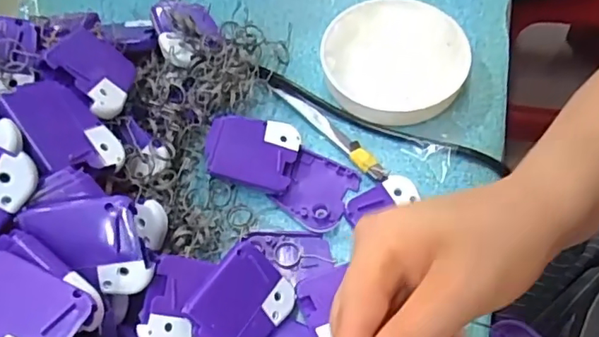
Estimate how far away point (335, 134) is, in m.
0.390
